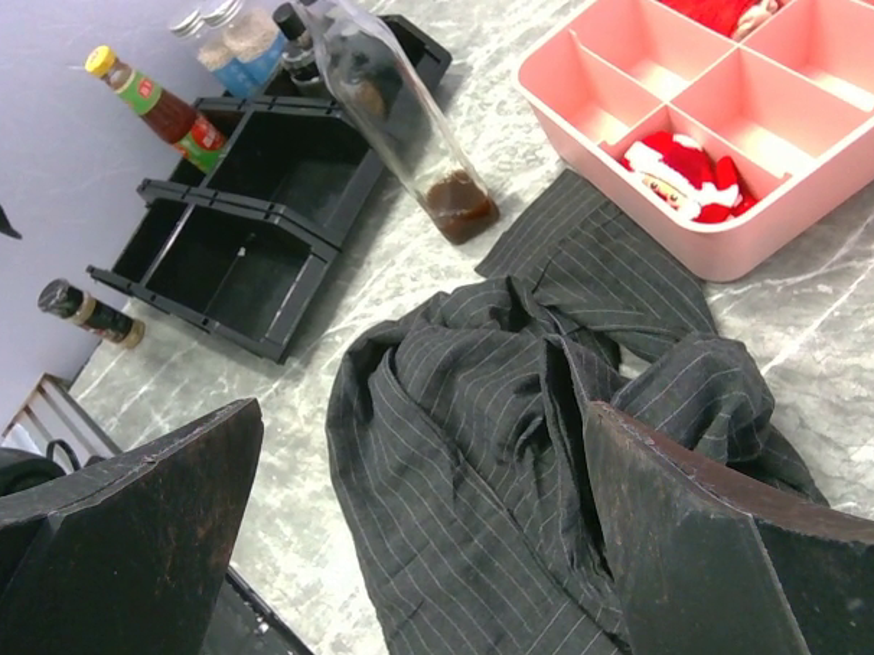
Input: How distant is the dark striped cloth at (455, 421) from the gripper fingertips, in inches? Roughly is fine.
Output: 10 in.
